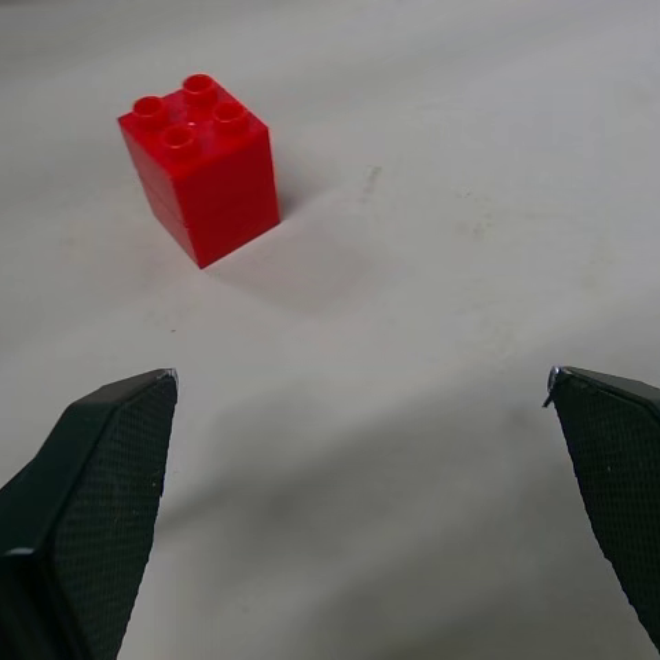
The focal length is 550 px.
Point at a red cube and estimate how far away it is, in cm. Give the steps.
Location: (198, 145)
Edge pixels: (175, 92), (243, 244)
Span in pixels = √((243 − 175)² + (244 − 92)²) = 167 px
Physical span ≈ 4.4 cm
Depth = focal length × physical span / span in pixels = 550 × 4.4 / 167 = 14.5 cm
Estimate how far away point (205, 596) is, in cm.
10.3
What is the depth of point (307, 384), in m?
0.134
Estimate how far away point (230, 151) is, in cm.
13.5
